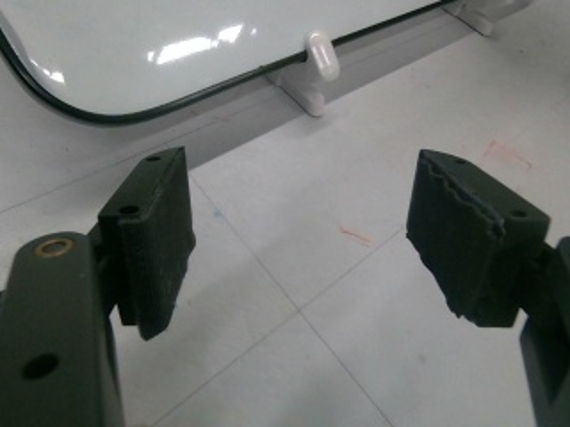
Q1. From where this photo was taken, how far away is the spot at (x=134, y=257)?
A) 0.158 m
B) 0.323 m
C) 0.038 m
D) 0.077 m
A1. D) 0.077 m

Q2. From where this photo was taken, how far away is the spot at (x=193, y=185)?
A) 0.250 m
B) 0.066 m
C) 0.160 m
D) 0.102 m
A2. C) 0.160 m

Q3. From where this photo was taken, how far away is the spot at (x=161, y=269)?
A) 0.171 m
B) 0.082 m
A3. B) 0.082 m

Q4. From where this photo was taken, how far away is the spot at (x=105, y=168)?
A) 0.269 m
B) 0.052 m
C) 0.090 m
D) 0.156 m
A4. D) 0.156 m

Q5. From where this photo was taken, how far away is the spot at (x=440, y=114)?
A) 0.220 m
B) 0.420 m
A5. A) 0.220 m

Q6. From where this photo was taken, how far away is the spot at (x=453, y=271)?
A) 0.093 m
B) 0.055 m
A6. A) 0.093 m

